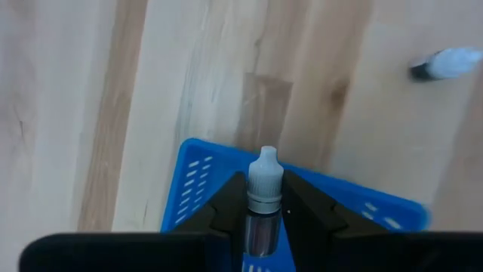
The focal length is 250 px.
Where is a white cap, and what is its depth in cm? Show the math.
Location: (266, 170)
Opposite edges: (262, 213), (268, 145)
Apparent span = √((268 - 262)² + (213 - 145)²) = 68 px
Physical span ≈ 2.8 cm
Depth = focal length × physical span / apparent span = 250 × 2.8 / 68 = 10.3 cm
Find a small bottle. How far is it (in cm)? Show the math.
Location: (453, 61)
Opposite edges: (444, 49), (448, 78)
Apparent span = √((448 - 444)² + (78 - 49)²) = 29 px
Physical span ≈ 1.8 cm
Depth = focal length × physical span / apparent span = 250 × 1.8 / 29 = 15.5 cm
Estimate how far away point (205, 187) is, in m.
0.208
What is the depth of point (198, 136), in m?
0.215
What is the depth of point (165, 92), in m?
0.213
